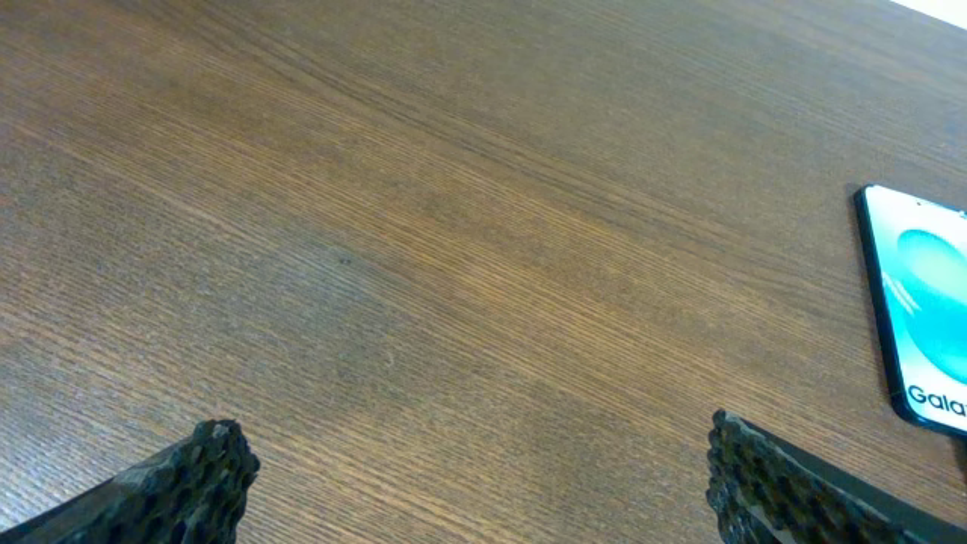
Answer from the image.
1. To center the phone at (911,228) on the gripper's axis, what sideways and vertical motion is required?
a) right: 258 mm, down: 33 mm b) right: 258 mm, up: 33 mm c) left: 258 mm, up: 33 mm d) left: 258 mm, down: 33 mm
a)
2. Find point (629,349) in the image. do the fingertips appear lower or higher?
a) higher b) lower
b)
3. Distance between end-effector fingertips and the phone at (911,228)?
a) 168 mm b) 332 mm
b)
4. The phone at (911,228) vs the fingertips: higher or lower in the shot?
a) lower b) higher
b)
